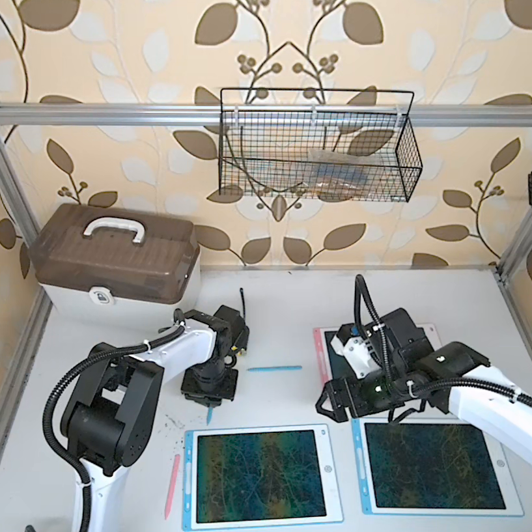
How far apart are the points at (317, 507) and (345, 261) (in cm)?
64.1
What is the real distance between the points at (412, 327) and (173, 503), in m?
0.53
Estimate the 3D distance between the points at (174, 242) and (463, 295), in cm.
72.0
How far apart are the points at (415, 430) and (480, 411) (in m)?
0.43
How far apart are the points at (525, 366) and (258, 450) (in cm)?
62.4
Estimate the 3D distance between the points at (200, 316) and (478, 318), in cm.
72.4
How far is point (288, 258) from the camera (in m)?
1.25
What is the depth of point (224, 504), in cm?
86.2
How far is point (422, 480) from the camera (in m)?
0.89
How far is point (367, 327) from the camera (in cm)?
67.8
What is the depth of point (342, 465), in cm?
90.7
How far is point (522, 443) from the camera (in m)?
0.51
